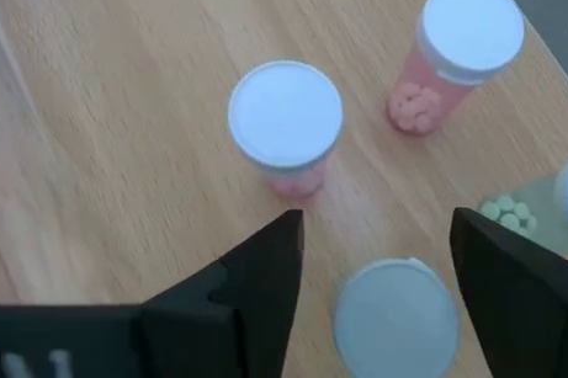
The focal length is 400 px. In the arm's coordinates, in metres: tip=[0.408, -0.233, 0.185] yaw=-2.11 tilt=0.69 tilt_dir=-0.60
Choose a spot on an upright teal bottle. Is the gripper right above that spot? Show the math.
Upright teal bottle: pixel (394, 310)
Spot straight below the gripper: (365, 243)
Offset right in the image ≈ 0.000 m
Offset up in the image ≈ -0.021 m
Image right, in the arm's axes = (cos(yaw), sin(yaw)) = (cos(-2.11), sin(-2.11)) = (-0.513, -0.858)
Image up, in the arm's axes = (-sin(yaw), cos(yaw)) = (0.858, -0.513)
Move = offset right × image right + offset up × image up = 0.000 × (-0.513, -0.858) + (-0.021) × (0.858, -0.513) = (-0.018, 0.011) m
Target = tip + move = (0.408, -0.233) + (-0.018, 0.011) = (0.390, -0.222) m
Distance to move = √((-0.018)² + 0.011²) = 0.021 m
Lined up (within 0.02 m)? 0.021 ≥ 0.02, so no
